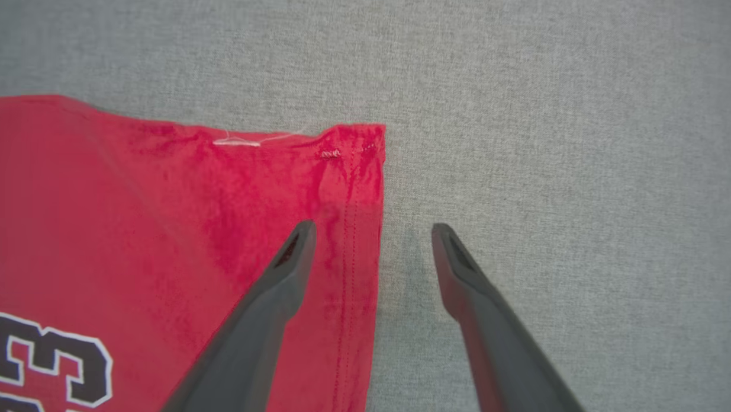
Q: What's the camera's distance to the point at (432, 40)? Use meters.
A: 0.162 m
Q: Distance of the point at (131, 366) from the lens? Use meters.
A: 0.152 m
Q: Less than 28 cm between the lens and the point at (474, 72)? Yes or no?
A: Yes
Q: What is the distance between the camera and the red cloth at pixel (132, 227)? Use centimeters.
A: 15.3 cm
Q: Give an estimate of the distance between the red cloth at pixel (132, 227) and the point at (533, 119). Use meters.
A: 0.229 m
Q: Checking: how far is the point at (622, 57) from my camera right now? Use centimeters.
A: 16.8 cm
